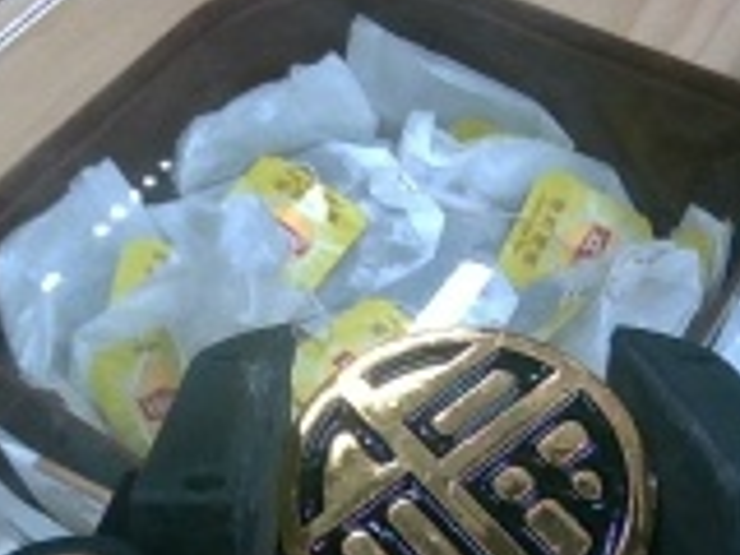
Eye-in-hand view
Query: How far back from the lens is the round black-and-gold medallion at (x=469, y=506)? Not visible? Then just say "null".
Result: Close to 9.3 centimetres.
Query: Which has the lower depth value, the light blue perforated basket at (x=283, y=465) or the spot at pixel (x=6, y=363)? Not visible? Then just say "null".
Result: null
